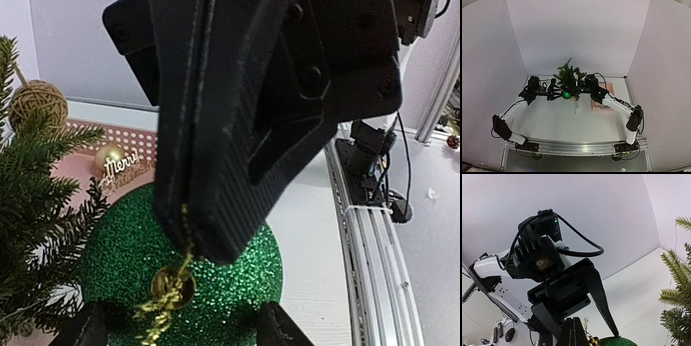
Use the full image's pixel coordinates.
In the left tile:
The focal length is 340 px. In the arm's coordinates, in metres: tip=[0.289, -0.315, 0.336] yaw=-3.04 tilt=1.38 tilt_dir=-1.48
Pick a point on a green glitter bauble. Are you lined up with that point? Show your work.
Green glitter bauble: pixel (233, 299)
Spot straight below the gripper: (183, 318)
Gap right in the picture ≈ 0.014 m
Gap up in the picture ≈ 0.003 m
Picture right, in the arm's axes = (cos(yaw), sin(yaw)) = (cos(-3.04), sin(-3.04)) = (-0.995, -0.101)
Picture up, in the arm's axes = (-sin(yaw), cos(yaw)) = (0.101, -0.995)
Move = gap right × picture right + gap up × picture up = 0.014 × (-0.995, -0.101) + 0.003 × (0.101, -0.995) = (-0.014, -0.004) m
Target = tip + move = (0.289, -0.315) + (-0.014, -0.004) = (0.275, -0.319) m
Length of the move = √((-0.014)² + (-0.004)²) = 0.015 m
Lined up (within 0.02 m)? 0.015 < 0.02, so yes
